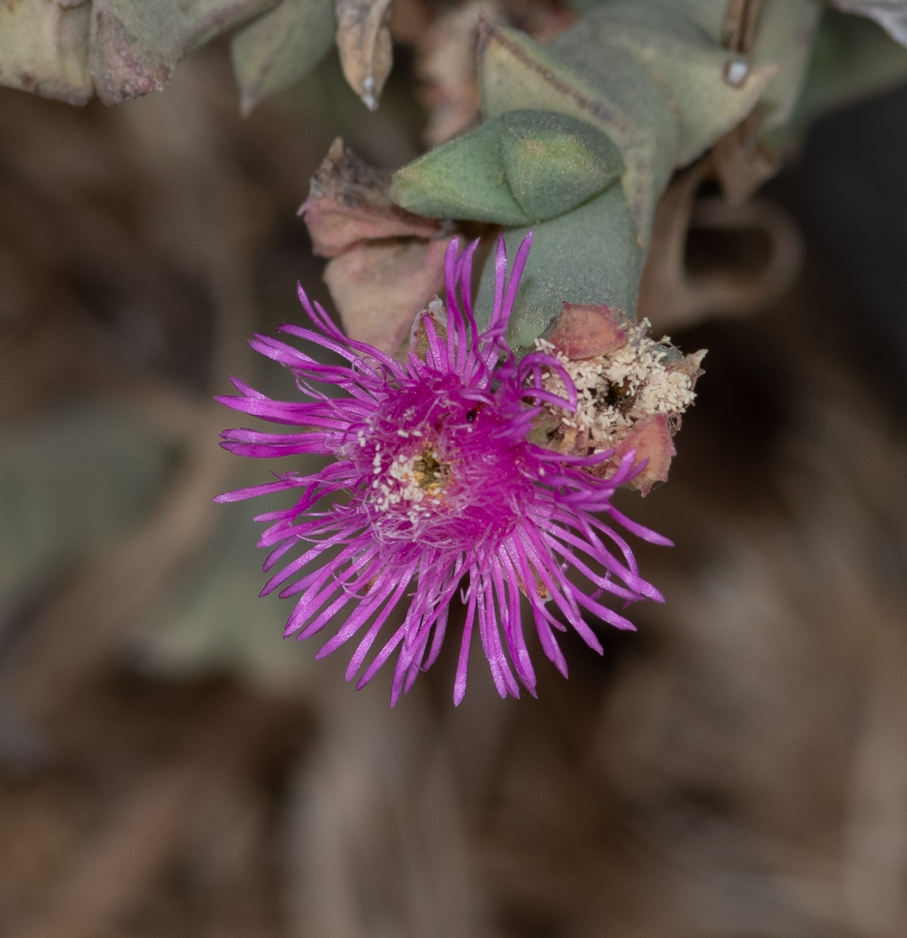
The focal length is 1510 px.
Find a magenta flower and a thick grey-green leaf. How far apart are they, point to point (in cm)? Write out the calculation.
Magenta flower: pixel (436, 494), depth ≈ 6.0 cm
Thick grey-green leaf: pixel (587, 100), depth ≈ 6.0 cm
Difference across the image ≈ 1.7 cm
Depth difference = 6.0 - 6.0 = 0.0 cm
Straight-line distance = √(difference across the image² + depth difference²) = √(1.7² + 0.0²) = 1.7 cm
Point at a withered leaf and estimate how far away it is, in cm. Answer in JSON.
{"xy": [355, 206], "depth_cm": 6.2}
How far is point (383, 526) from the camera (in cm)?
6.1
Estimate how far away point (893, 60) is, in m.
0.07
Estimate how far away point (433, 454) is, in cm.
6.0
